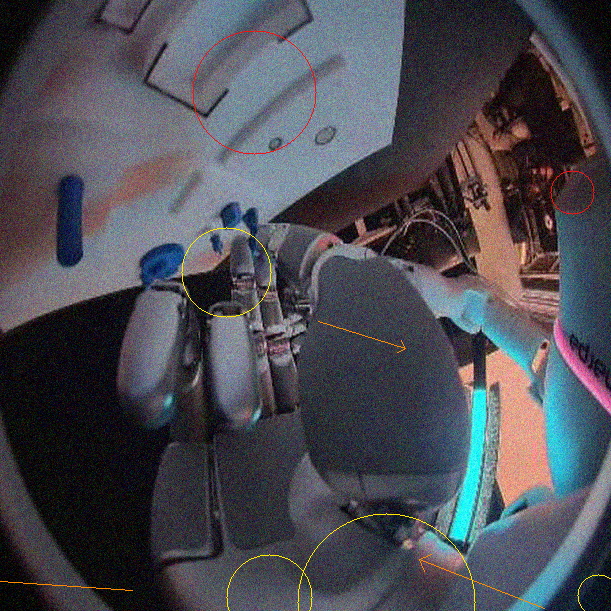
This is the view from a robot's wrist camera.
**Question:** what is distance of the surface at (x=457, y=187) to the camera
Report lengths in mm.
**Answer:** About 431 mm.

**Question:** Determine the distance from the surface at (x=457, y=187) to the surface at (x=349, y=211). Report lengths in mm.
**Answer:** approx 400 mm

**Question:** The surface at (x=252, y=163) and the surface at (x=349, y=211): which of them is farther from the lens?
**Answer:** I'd go with the surface at (x=349, y=211).

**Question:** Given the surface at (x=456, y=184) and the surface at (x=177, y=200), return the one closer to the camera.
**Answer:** The surface at (x=177, y=200) is closest.

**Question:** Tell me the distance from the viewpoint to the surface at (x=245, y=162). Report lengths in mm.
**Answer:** Somewhere near 139 mm.

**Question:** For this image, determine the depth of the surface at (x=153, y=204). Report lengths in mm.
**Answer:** 119 mm.

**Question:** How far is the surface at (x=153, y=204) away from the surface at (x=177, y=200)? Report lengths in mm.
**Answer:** The distance is about 23 mm.

